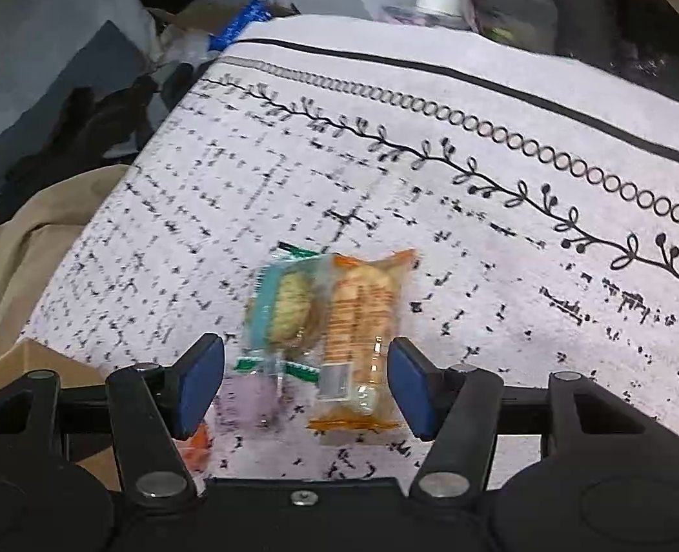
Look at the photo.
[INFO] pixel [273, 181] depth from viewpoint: 371 millimeters
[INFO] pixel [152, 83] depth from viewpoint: 1375 millimeters
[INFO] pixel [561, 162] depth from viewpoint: 244 millimeters
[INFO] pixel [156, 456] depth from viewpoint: 63 millimeters
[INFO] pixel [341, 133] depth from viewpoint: 345 millimeters
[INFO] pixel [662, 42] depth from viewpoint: 576 millimeters
